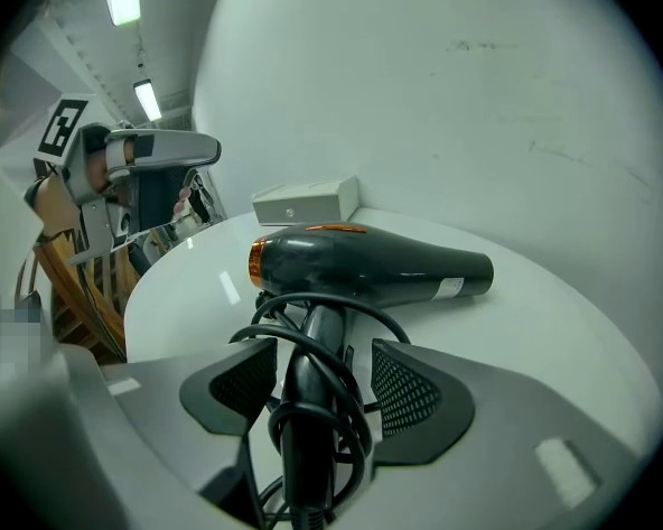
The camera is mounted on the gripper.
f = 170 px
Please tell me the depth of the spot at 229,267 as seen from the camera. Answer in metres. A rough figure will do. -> 0.30 metres
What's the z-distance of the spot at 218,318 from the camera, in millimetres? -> 199 millimetres
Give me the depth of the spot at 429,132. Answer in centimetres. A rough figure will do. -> 22 centimetres
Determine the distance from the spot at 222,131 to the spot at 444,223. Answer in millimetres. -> 1501 millimetres
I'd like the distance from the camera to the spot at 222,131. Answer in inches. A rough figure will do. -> 36 inches
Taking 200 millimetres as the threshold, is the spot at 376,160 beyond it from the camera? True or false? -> True
